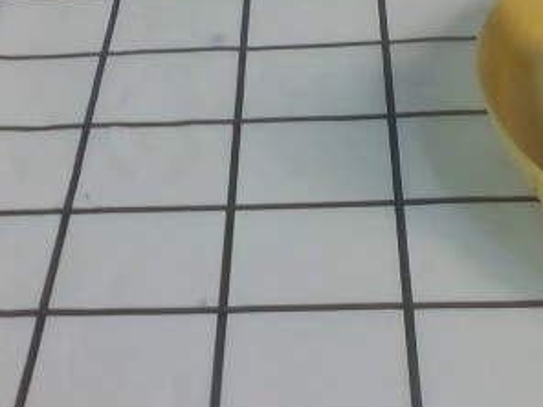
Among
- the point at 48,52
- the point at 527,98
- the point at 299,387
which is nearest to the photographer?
the point at 299,387

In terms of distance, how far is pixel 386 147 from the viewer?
336 millimetres

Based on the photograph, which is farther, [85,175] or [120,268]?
[85,175]

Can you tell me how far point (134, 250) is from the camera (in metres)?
0.312

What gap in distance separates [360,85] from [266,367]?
119 mm

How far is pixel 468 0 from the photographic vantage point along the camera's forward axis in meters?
0.391

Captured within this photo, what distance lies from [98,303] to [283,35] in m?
0.132

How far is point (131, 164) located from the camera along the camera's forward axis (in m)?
0.340

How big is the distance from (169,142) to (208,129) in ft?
0.043

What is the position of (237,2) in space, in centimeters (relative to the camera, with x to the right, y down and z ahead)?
(-1.2, -7.3, 40.3)

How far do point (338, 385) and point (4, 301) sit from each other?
3.77 inches

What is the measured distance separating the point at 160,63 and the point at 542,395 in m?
0.179

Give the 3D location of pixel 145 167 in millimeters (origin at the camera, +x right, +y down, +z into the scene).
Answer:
(-39, -11, 338)

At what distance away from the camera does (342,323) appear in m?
0.286

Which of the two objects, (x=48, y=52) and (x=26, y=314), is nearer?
(x=26, y=314)

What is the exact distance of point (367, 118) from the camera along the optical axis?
347mm

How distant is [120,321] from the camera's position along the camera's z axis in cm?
29.2

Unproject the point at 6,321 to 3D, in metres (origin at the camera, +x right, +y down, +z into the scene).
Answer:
(-0.071, 0.032, 0.296)

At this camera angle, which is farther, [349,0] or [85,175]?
[349,0]

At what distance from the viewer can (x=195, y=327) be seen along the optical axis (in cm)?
28.9

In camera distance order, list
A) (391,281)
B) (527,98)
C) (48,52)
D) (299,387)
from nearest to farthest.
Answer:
1. (299,387)
2. (391,281)
3. (527,98)
4. (48,52)

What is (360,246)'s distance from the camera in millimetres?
305
